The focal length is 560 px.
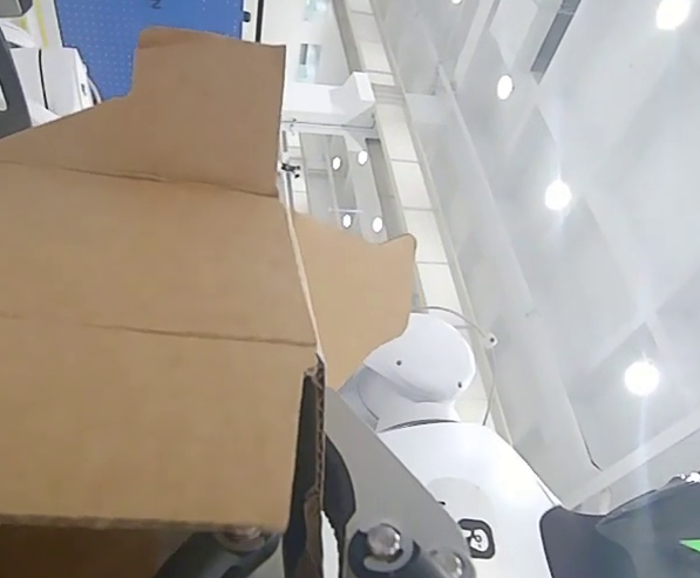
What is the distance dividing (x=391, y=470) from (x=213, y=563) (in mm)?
38

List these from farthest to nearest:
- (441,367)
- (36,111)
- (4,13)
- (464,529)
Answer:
1. (441,367)
2. (464,529)
3. (36,111)
4. (4,13)

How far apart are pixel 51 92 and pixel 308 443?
250 millimetres

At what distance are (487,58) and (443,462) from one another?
20.918 feet

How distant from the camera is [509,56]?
5.891 meters

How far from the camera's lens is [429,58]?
678.6cm

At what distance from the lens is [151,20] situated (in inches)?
117.99

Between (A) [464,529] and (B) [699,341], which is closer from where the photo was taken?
(A) [464,529]

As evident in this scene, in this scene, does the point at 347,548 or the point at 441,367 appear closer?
the point at 347,548

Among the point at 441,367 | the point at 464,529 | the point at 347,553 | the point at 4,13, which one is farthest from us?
the point at 441,367

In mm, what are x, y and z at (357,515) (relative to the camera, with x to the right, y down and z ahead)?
(1, 37, 89)

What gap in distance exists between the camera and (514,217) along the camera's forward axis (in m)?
5.879

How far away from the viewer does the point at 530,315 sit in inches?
217.89

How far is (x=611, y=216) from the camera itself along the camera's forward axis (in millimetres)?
4883

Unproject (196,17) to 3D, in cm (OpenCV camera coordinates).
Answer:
(-77.8, -136.0, 303.6)

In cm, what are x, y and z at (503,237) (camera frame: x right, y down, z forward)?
(152.7, -49.7, 588.4)

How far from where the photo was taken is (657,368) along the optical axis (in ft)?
14.615

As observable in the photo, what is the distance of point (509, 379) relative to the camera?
5.490 meters

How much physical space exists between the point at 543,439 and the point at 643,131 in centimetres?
266.1

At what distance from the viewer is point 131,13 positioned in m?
2.958

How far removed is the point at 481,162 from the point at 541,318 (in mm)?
1774

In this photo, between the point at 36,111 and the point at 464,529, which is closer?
the point at 36,111

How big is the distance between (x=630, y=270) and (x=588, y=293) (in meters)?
0.493
